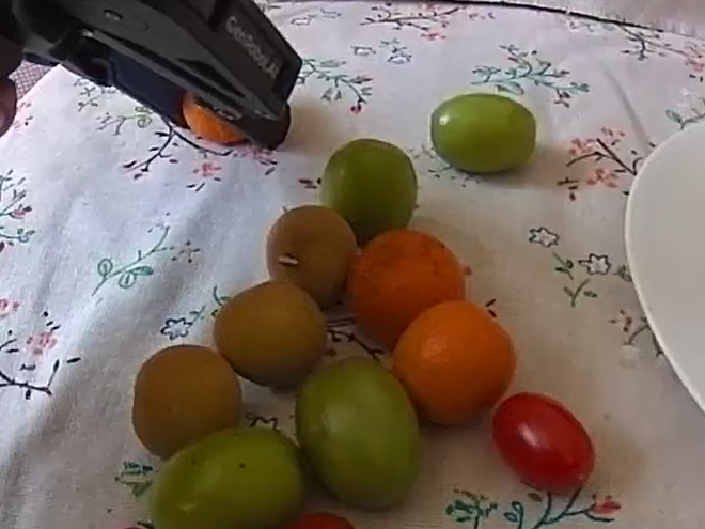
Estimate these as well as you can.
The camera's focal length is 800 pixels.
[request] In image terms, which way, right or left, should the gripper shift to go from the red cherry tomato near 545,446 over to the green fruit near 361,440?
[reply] left
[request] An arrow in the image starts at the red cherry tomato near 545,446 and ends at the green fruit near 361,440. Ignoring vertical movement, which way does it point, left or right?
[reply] left
